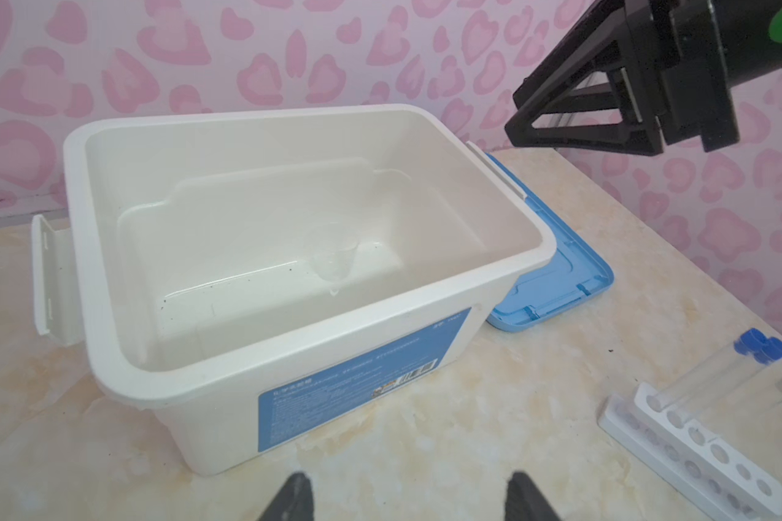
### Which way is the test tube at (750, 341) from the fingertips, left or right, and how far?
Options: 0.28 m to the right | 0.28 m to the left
0.28 m to the right

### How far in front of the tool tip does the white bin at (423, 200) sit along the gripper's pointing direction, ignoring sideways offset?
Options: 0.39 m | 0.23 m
0.39 m

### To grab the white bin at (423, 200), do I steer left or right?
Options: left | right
right

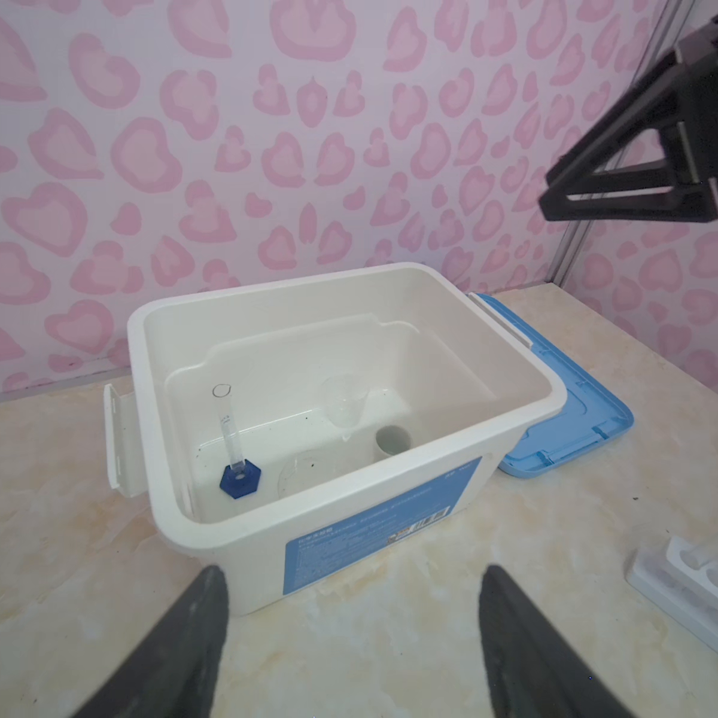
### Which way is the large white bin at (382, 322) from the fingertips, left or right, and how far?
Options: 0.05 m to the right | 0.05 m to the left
0.05 m to the right

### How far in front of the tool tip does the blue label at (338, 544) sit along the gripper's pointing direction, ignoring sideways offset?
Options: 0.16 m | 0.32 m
0.16 m

